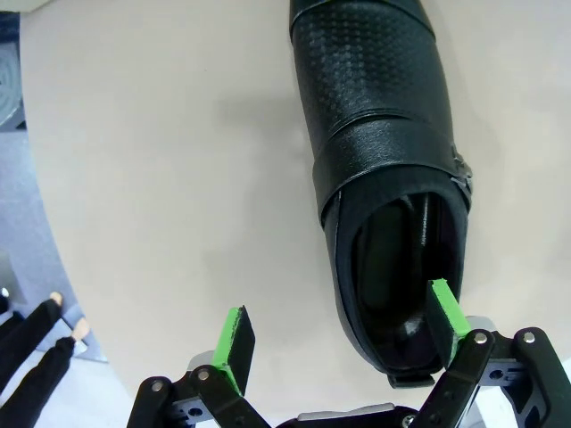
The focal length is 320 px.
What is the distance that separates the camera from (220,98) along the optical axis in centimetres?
20.0

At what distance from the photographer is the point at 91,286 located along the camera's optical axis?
25.8 centimetres

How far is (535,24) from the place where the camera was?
0.16 metres

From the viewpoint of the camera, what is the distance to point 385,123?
12.2cm

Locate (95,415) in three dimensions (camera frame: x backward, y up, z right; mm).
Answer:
(-1812, -1480, -1459)

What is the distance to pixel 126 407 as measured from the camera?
5.607 feet

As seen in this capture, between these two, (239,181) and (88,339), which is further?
(88,339)

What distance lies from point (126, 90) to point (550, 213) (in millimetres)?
357

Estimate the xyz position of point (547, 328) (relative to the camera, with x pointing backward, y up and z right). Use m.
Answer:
(-0.263, -0.122, 0.289)

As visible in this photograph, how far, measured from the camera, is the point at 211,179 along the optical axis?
0.22m

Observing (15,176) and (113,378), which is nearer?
(15,176)

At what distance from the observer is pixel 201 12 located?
179 millimetres

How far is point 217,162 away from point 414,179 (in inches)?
5.51

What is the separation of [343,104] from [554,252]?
10.25 inches

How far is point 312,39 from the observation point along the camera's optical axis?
146mm

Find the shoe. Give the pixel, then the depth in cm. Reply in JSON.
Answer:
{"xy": [376, 134], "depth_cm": 12.2}

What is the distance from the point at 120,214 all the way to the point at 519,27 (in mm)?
344

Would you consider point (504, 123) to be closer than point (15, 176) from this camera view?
Yes
